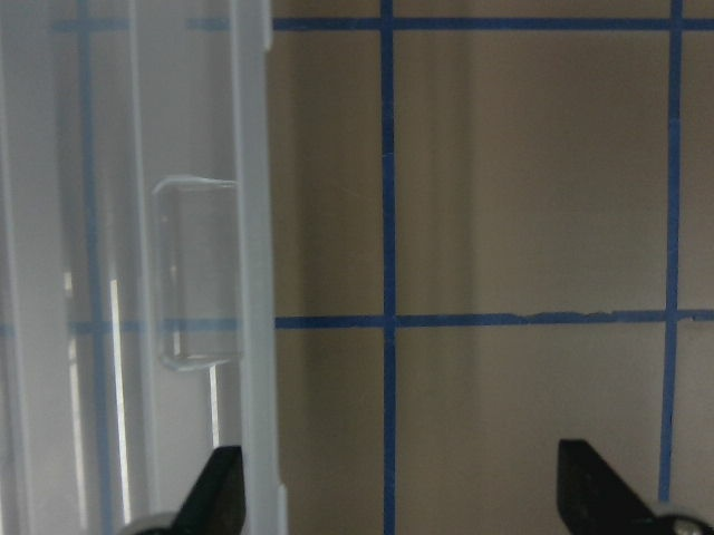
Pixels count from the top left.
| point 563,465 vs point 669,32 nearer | Point 563,465. |
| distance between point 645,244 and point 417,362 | 214 millimeters. |
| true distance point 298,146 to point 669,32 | 314 millimeters. |
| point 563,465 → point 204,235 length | 343 millimeters. |
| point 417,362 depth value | 436 millimeters. |
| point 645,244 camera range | 433 millimeters. |
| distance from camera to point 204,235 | 420 millimeters. |
